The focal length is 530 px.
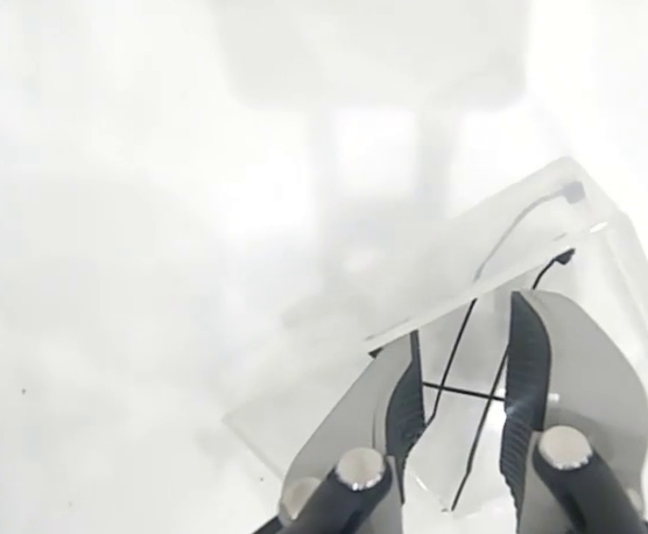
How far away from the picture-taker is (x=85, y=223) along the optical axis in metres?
0.16

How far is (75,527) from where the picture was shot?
214mm

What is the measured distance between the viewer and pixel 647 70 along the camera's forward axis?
0.343ft

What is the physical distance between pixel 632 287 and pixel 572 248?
1.9cm

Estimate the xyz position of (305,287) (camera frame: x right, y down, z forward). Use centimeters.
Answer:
(-0.3, 0.6, 14.8)

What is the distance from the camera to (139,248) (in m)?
0.16

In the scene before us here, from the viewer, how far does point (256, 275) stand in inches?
5.95

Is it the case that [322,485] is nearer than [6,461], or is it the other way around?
[322,485]

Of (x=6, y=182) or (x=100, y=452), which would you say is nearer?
(x=6, y=182)

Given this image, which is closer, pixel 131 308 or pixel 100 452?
pixel 131 308

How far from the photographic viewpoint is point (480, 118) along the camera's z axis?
119mm

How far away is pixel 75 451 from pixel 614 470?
180mm

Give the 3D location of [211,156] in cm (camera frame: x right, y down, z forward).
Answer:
(-2.5, -2.6, 14.2)

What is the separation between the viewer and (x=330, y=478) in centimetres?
8.0

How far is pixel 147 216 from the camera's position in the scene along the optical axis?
0.504 ft

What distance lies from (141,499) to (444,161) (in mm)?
160

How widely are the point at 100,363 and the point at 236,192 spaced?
7.4 centimetres
